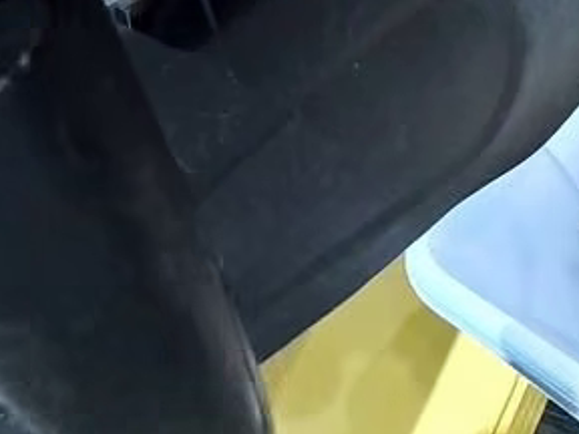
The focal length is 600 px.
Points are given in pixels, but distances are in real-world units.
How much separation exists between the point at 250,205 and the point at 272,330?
0.079 ft

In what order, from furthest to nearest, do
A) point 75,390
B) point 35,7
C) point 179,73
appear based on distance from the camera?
point 179,73 → point 75,390 → point 35,7

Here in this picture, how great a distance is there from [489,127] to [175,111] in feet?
0.204

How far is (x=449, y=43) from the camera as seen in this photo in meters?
0.122

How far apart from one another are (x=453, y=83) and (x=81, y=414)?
89 millimetres

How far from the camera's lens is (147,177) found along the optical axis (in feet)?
0.210

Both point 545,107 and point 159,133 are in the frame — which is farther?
point 545,107

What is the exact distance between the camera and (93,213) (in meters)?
0.060

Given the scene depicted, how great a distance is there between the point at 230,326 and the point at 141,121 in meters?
0.031

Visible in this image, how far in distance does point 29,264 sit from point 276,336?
0.066 m

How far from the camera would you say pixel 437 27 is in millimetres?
120

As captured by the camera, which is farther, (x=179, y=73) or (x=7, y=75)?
(x=179, y=73)

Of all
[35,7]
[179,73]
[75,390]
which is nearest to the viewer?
[35,7]

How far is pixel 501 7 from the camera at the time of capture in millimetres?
127

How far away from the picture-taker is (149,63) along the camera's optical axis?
0.103m

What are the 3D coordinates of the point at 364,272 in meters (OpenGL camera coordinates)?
(0.014, -0.010, -0.124)

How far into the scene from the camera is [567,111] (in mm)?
144

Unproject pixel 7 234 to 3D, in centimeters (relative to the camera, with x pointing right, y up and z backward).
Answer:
(-2.8, -0.2, -5.7)

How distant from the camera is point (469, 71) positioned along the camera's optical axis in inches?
4.89

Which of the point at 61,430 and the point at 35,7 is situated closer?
the point at 35,7

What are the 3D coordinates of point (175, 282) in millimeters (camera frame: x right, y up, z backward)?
(-13, -7, -71)

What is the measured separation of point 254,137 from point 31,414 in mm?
58

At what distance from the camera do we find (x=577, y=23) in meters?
0.136
